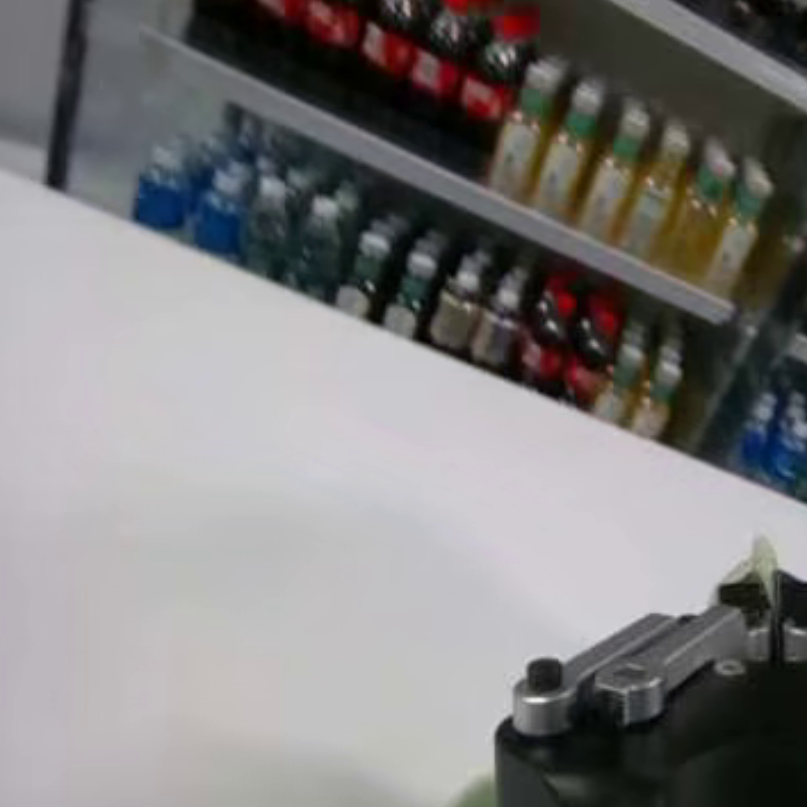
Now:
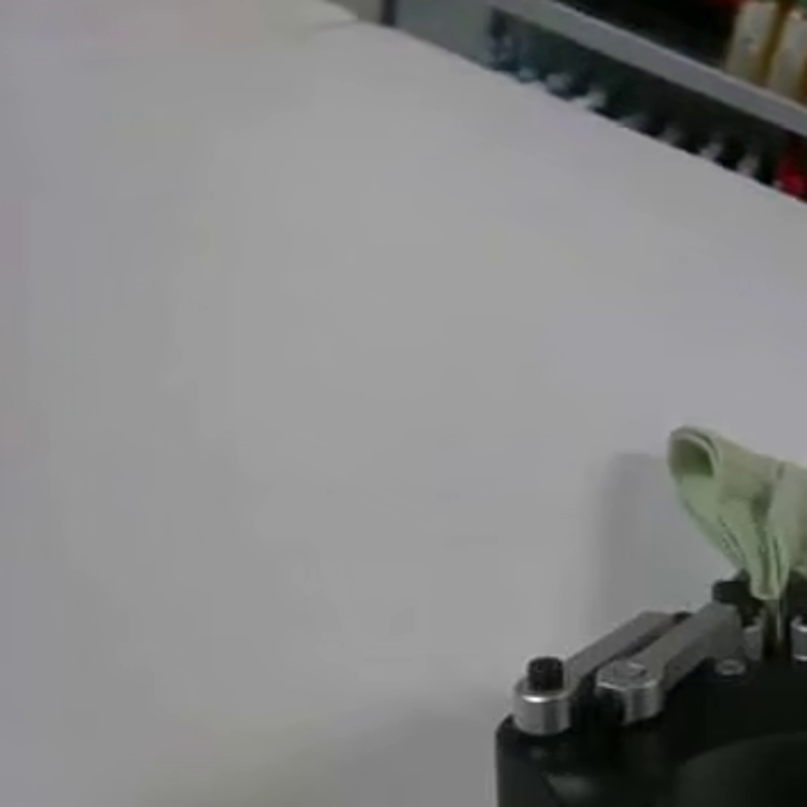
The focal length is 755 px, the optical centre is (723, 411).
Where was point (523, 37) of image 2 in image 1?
[265, 126]
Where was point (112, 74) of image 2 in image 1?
out of view
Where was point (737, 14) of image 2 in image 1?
[501, 133]
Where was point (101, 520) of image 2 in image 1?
out of view
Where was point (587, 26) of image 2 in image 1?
[331, 128]
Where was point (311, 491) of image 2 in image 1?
out of view
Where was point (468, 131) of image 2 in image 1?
[57, 309]
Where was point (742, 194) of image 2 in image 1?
[439, 376]
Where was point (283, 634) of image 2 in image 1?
out of view
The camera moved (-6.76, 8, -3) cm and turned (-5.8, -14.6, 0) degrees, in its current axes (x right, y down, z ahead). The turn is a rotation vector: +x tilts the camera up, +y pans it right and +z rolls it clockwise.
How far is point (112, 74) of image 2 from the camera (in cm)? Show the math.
In image 1: out of view, so can't triangulate
Estimated depth ≈ 35.8 cm
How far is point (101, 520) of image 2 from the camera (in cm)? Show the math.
In image 1: out of view, so can't triangulate
Estimated depth ≈ 19.0 cm
